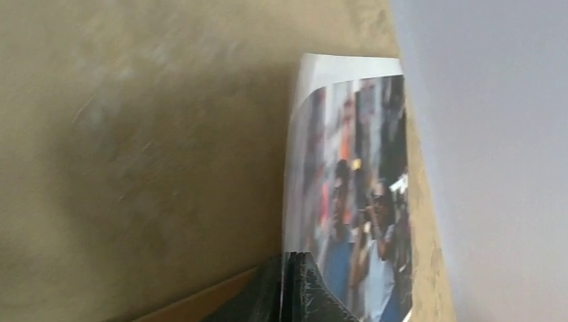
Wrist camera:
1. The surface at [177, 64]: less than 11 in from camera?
Yes
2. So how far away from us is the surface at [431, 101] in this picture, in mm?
503 mm
